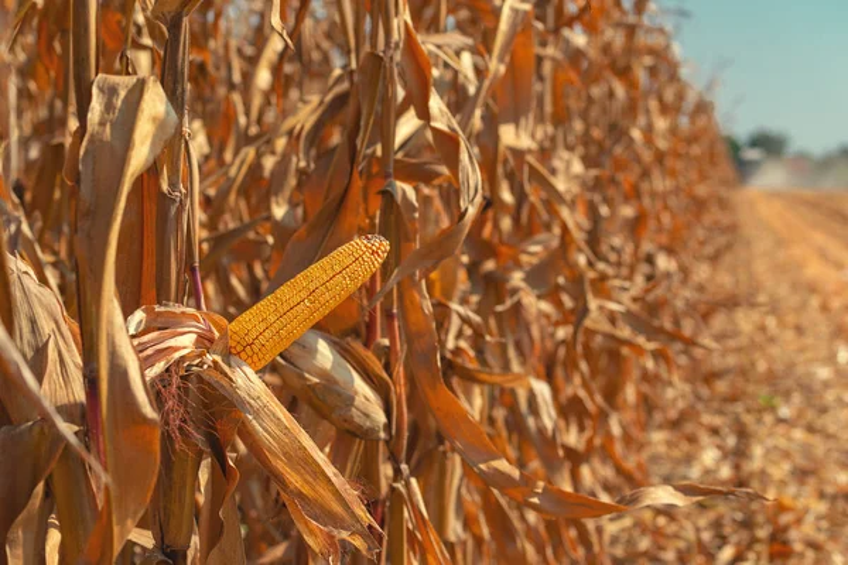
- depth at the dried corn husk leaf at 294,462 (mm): 977
